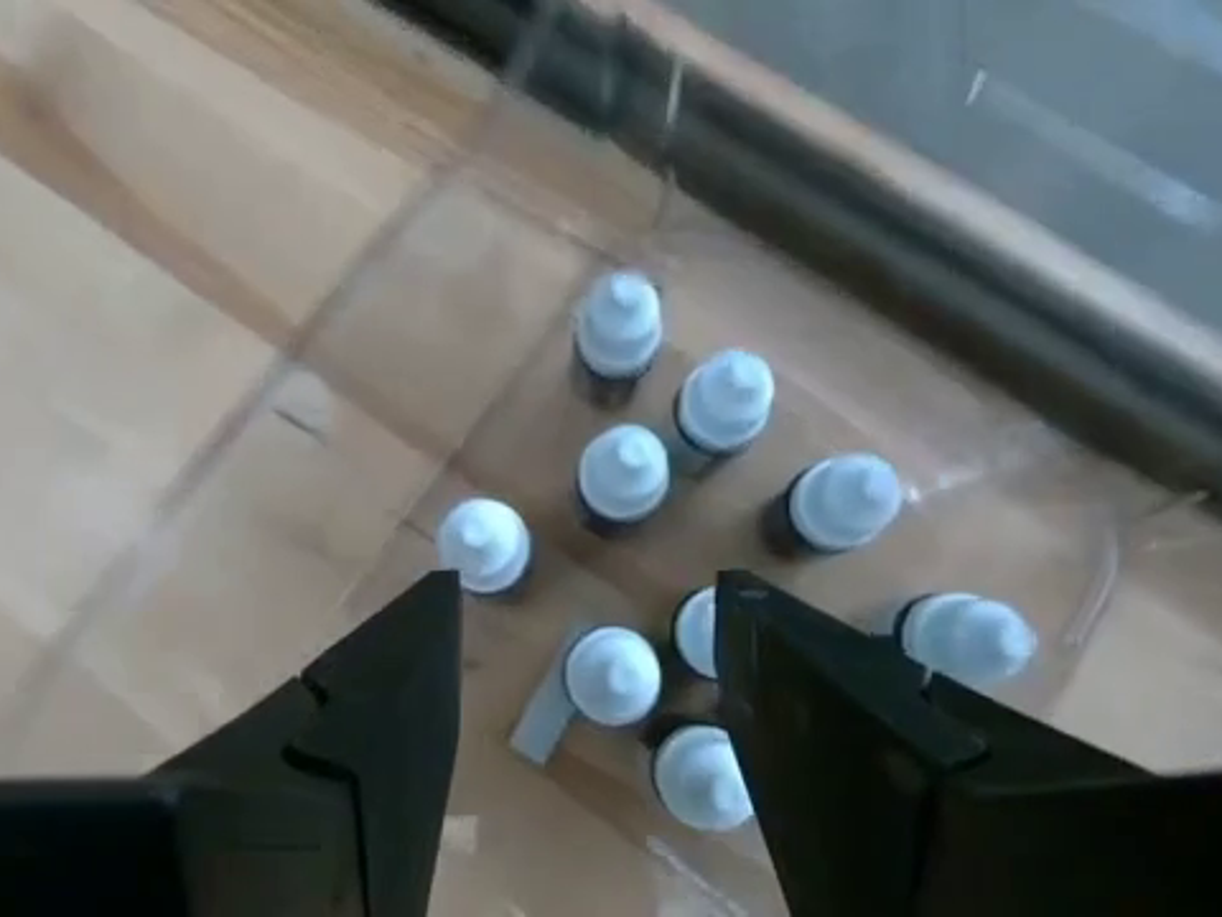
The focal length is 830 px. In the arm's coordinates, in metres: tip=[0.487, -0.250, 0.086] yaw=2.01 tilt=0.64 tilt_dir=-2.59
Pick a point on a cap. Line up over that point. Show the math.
Cap: pixel (614, 673)
Spot straight below the gripper: (596, 626)
Error right in the image ≈ 0.002 m
Error up in the image ≈ -0.009 m
Image right, in the arm's axes = (cos(yaw), sin(yaw)) = (cos(2.01), sin(2.01)) = (-0.425, 0.905)
Image up, in the arm's axes = (-sin(yaw), cos(yaw)) = (-0.905, -0.425)
Move = error right * image right + error up * image up = 0.002 * (-0.425, 0.905) + (-0.009) * (-0.905, -0.425) = (0.007, 0.006) m
Goal = tip + move = (0.487, -0.250) + (0.007, 0.006) = (0.494, -0.244) m
Length of the move = sqrt(0.007^2 + 0.006^2) = 0.009 m
Lined up before the move (within 0.02 m)? 0.009 < 0.02, so yes
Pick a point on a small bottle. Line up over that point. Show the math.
Small bottle: pixel (625, 457)
Spot straight below the gripper: (596, 626)
Error right in the image ≈ 0.006 m
Error up in the image ≈ 0.031 m
Image right, in the arm's axes = (cos(yaw), sin(yaw)) = (cos(2.01), sin(2.01)) = (-0.425, 0.905)
Image up, in the arm's axes = (-sin(yaw), cos(yaw)) = (-0.905, -0.425)
Move = error right * image right + error up * image up = 0.006 * (-0.425, 0.905) + 0.031 * (-0.905, -0.425) = (-0.031, -0.008) m
Goal = tip + move = (0.487, -0.250) + (-0.031, -0.008) = (0.456, -0.258) m
Length of the move = sqrt((-0.031)^2 + (-0.008)^2) = 0.032 m
Lined up before the move (within 0.02 m)? 0.032 >= 0.02, so no
